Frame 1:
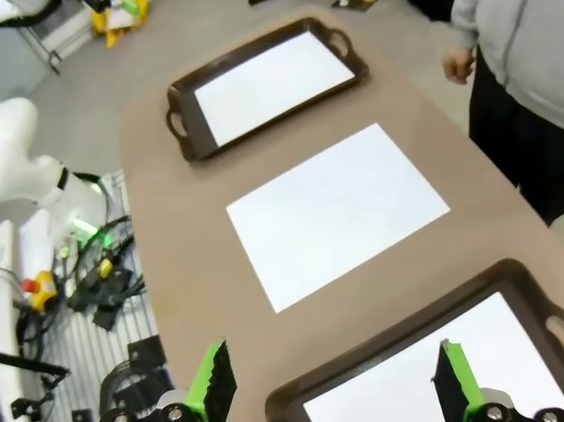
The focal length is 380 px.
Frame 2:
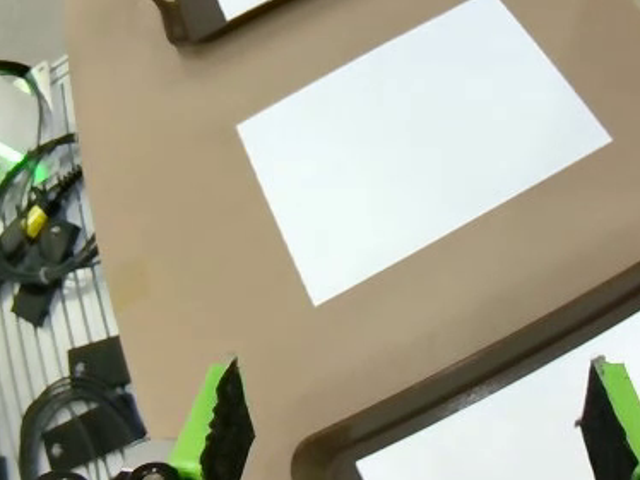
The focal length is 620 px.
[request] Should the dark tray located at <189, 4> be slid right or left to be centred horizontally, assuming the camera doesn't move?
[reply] right
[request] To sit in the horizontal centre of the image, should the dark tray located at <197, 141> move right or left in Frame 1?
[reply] right
